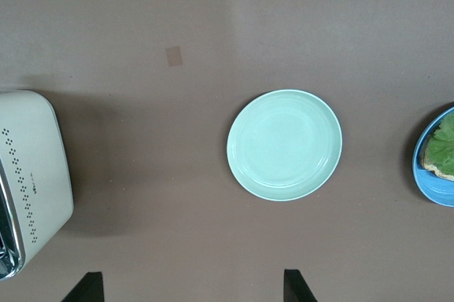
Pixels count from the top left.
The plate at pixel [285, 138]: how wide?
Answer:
200 millimeters.
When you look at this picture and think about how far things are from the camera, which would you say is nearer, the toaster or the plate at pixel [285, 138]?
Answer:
The toaster.
